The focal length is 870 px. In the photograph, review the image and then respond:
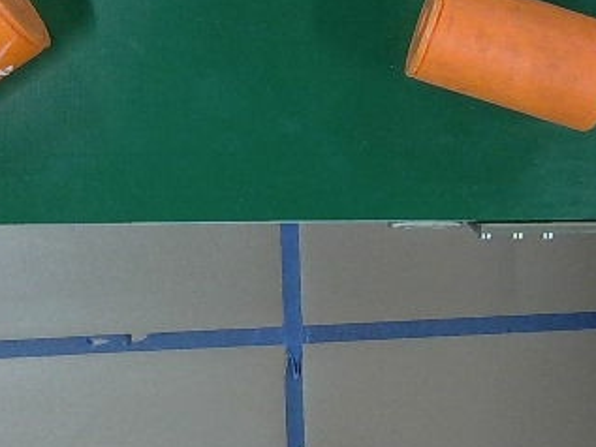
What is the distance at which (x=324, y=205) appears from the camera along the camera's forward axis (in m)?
0.396

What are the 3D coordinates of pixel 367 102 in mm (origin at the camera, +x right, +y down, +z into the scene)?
(31, -54, 390)

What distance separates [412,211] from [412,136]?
0.112 feet

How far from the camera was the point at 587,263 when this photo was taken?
1.563 feet

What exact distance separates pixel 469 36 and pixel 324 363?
208 millimetres

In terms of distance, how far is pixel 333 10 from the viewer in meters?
0.382

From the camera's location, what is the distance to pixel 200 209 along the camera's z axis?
15.57 inches

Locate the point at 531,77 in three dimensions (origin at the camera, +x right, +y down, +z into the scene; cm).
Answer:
(9.8, -6.1, 36.4)

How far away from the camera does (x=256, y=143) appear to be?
392 mm

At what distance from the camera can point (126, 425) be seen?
49.2 centimetres

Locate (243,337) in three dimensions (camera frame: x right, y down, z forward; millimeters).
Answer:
(-30, 62, 482)

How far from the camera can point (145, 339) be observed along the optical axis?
48.2 cm

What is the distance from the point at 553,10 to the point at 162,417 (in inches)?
11.73

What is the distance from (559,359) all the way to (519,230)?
0.122 m

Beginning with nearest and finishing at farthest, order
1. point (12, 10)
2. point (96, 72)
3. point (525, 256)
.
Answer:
point (12, 10), point (96, 72), point (525, 256)

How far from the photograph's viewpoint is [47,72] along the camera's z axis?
387mm

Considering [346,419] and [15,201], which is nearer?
[15,201]

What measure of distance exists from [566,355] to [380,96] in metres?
0.198

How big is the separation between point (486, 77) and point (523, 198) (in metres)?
0.064

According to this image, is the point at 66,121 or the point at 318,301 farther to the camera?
the point at 318,301

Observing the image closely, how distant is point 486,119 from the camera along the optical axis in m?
0.393

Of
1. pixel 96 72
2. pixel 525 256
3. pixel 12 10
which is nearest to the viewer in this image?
pixel 12 10

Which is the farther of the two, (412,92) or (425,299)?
(425,299)
